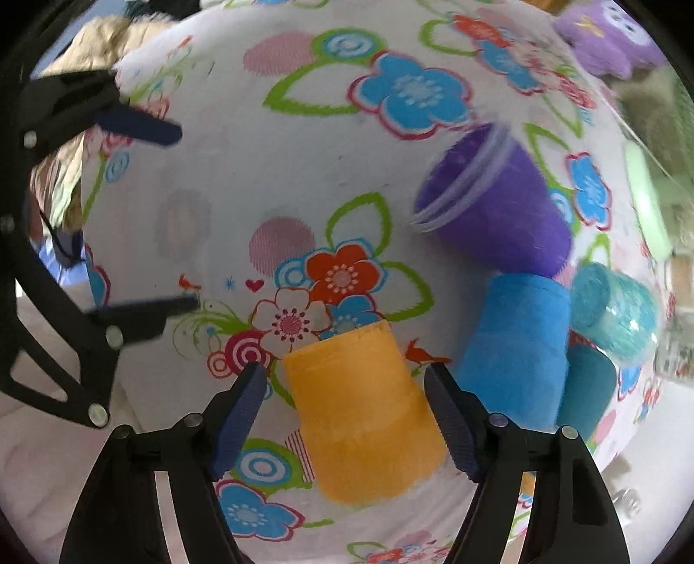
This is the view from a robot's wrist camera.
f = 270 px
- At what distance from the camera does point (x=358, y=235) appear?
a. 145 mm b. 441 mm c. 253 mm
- a
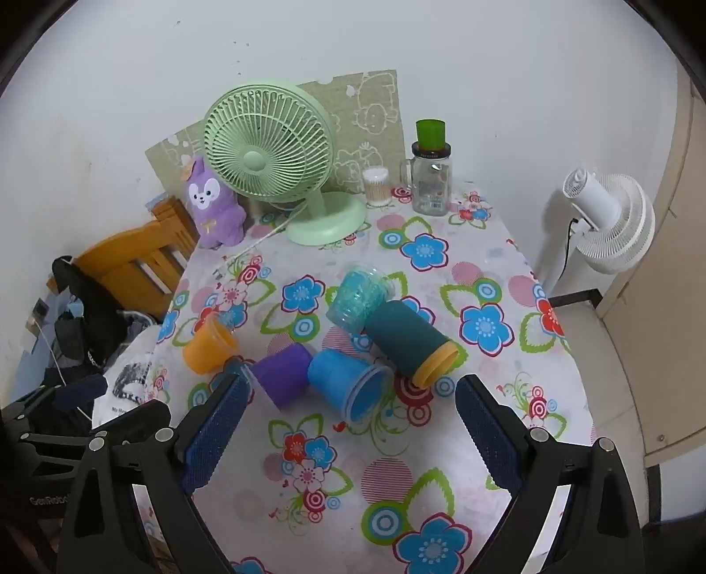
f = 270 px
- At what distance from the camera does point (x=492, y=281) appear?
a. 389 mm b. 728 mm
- a
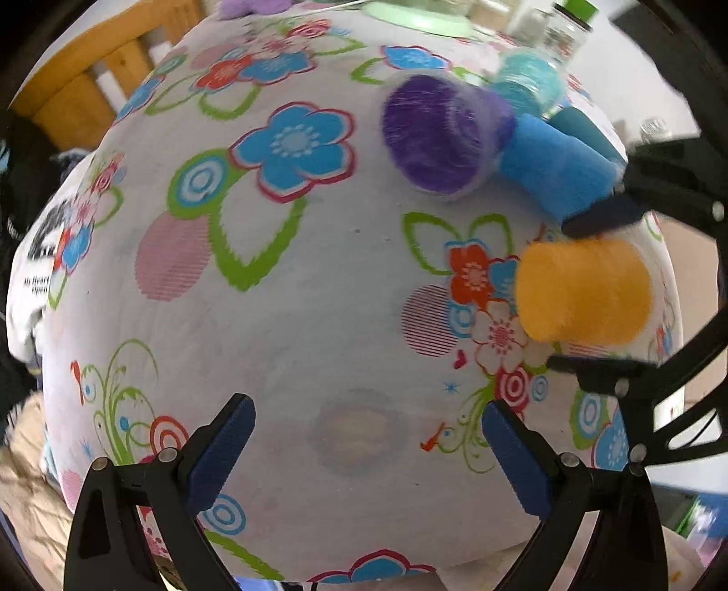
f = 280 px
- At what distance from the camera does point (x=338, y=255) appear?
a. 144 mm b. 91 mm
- a
